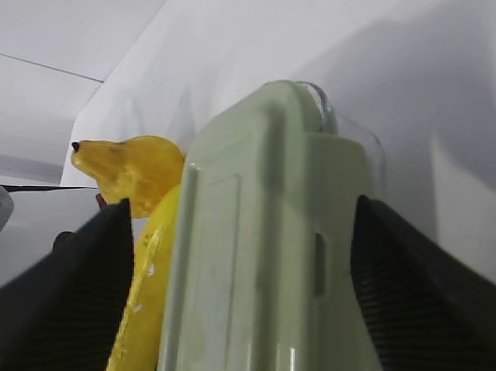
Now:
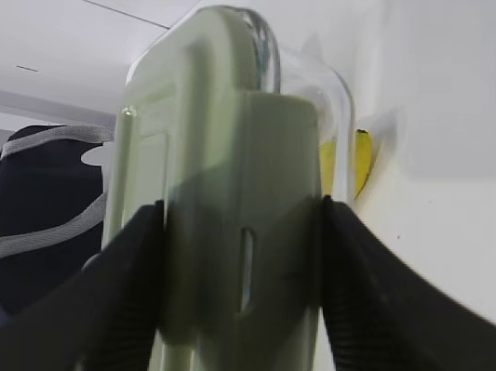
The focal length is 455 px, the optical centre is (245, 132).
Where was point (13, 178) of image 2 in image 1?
out of view
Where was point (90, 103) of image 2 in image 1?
[50, 158]
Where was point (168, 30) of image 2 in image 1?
[104, 84]
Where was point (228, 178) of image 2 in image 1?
moved
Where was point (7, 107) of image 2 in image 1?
out of view
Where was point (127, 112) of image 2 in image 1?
moved
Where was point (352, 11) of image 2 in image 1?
[212, 64]
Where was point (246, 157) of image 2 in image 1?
moved
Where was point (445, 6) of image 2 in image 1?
[264, 59]
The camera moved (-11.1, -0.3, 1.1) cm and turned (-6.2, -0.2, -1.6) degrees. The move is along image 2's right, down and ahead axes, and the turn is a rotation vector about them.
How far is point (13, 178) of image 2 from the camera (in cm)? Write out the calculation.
In image 1: out of view, so can't triangulate
Depth ≈ 39.3 cm
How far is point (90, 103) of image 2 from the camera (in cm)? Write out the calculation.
In image 1: (50, 158)
Lens distortion: small
With the camera's turn undone = (50, 158) rotated by (6.2, 0.2, 1.6) degrees = (52, 103)
Parallax in x = 52 - 90 = -38 px
Pixels from centre = 52 - 245 = -193 px
Depth = (focal length × move right - pixels from centre × move ahead) / parallax = (455 × (-11.1) - (-193) × 1.1) / (-38) = (-5050.5 - (-212.3)) / (-38) = -4838.2 / (-38) = 127.3 cm
